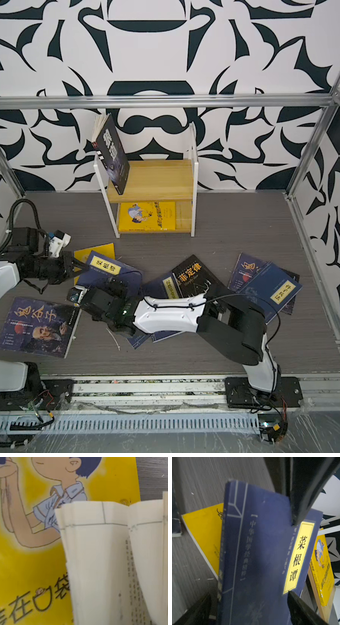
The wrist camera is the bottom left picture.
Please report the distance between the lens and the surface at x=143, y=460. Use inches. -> Its depth is about 8.5in.
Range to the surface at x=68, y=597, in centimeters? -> About 18.5cm from the camera.
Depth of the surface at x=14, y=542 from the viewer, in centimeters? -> It's about 16.3cm away.
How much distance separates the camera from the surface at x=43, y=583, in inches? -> I'd estimate 6.9in.
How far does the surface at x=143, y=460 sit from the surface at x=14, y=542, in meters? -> Looks like 0.140m.
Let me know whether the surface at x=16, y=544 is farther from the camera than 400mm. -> no
